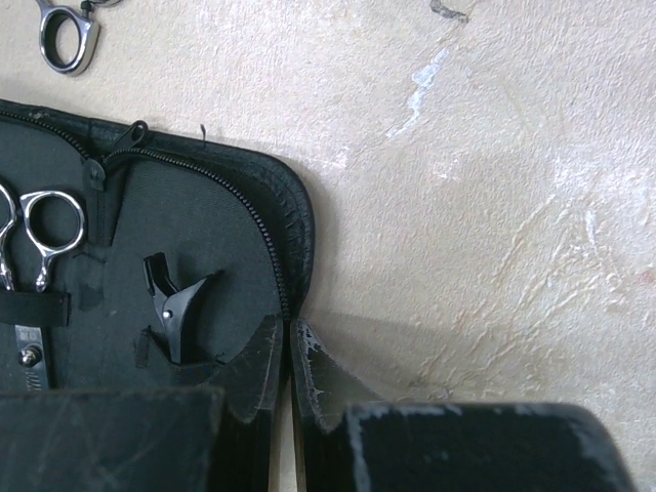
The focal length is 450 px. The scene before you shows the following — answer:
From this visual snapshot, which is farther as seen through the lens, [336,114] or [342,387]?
[336,114]

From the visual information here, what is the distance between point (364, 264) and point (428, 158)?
0.040m

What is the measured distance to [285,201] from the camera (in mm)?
150

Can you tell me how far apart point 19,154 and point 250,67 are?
0.324 ft

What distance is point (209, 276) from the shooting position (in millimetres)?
152

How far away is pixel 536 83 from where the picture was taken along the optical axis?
0.131 m

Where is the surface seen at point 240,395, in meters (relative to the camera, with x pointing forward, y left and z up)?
(0.078, 0.016, -0.027)

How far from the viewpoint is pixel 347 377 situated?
0.297ft

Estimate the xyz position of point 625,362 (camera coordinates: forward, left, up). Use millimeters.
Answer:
(131, -84, -33)

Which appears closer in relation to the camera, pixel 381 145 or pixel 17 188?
pixel 381 145

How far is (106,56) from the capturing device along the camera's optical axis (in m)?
0.176

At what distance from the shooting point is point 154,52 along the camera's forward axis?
169 mm

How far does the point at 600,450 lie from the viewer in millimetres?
32

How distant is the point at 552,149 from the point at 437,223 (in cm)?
3.8

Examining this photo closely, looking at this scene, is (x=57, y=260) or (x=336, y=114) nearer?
(x=336, y=114)

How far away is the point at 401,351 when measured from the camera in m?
0.150

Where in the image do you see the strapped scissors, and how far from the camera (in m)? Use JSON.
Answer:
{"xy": [5, 226], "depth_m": 0.167}

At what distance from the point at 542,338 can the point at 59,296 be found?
17.5 centimetres
